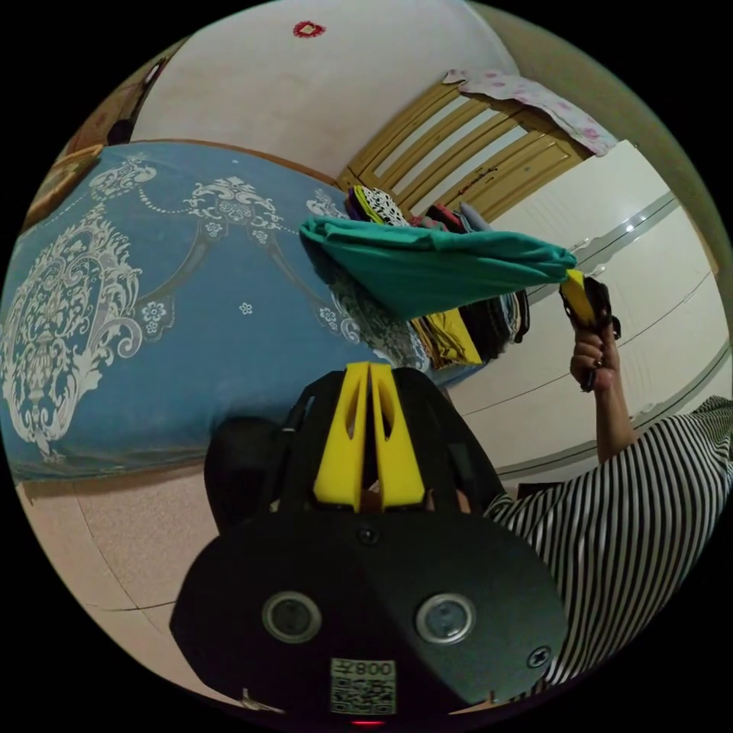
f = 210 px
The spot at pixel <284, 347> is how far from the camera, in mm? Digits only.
450
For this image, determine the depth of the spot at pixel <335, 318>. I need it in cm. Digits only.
59.1
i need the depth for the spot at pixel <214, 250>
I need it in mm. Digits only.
394
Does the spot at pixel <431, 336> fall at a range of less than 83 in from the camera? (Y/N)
Y
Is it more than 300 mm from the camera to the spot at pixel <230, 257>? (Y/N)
Y
